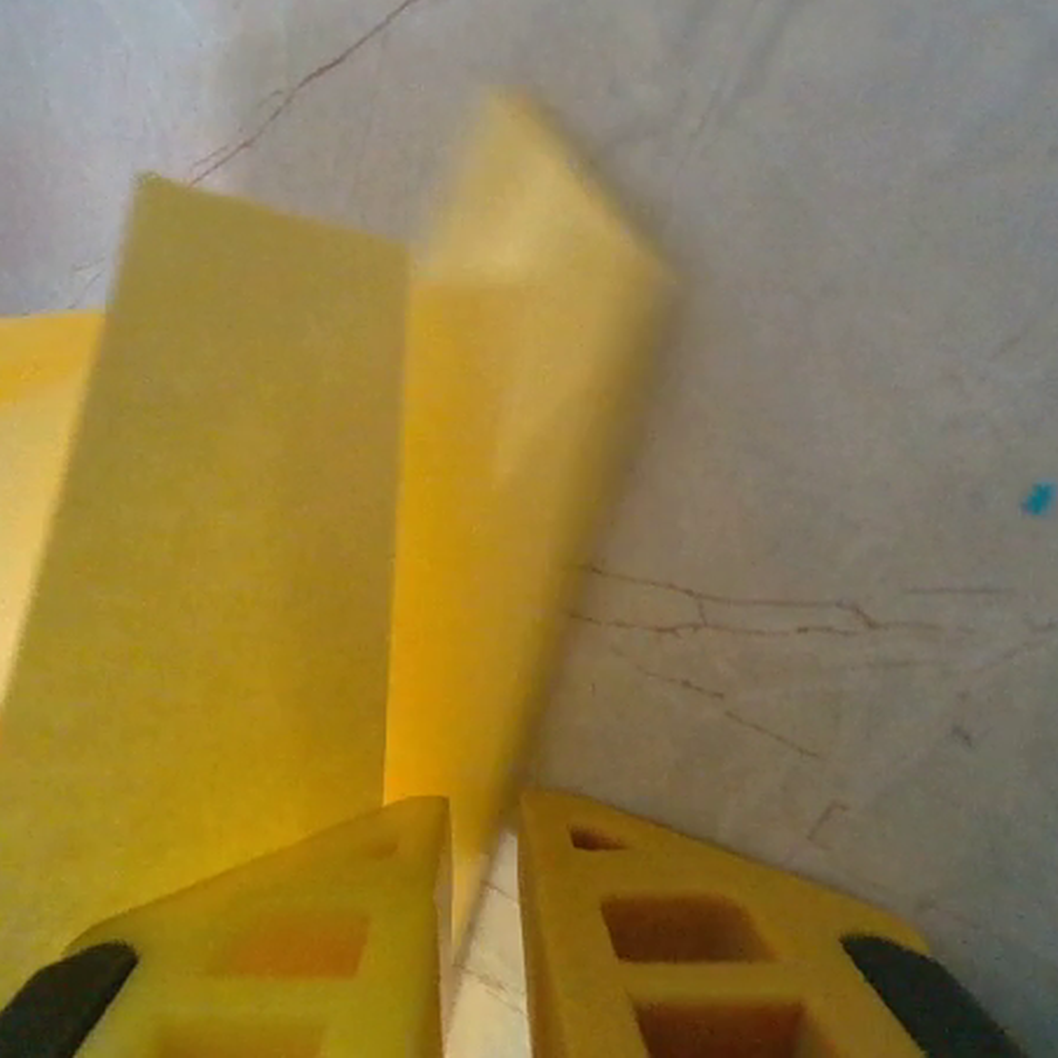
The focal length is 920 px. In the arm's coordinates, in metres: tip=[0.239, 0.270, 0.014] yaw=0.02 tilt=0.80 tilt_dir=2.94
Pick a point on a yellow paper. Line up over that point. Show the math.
Yellow paper: pixel (195, 708)
Spot straight below the gripper: (501, 835)
Error right in the image ≈ -0.003 m
Error up in the image ≈ 0.026 m
Image right, in the arm's axes = (cos(yaw), sin(yaw)) = (cos(0.02), sin(0.02)) = (1.000, 0.020)
Image up, in the arm's axes = (-sin(yaw), cos(yaw)) = (-0.020, 1.000)
Move = error right * image right + error up * image up = -0.003 * (1.000, 0.020) + 0.026 * (-0.020, 1.000) = (-0.004, 0.026) m
Target = tip + move = (0.239, 0.270) + (-0.004, 0.026) = (0.235, 0.296) m
Distance to move = sqrt((-0.004)^2 + 0.026^2) = 0.026 m
Already lined up (within 0.02 m)? 0.026 >= 0.02, so no
